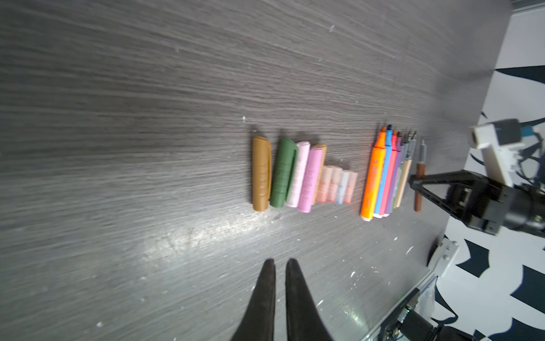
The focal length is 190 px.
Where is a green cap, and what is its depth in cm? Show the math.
Pixel: (286, 157)
Edge pixels: (277, 207), (289, 139)
Size in the image = √((289 - 277)² + (207 - 139)²) = 69 px
Physical size ≈ 5.7 cm
Depth = focal length · physical size / size in the image = 190 · 5.7 / 69 = 15.7 cm
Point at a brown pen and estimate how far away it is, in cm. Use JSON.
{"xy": [421, 166], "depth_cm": 33.3}
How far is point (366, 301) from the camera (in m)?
0.37
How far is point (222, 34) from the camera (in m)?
0.12
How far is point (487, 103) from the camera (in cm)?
57.0
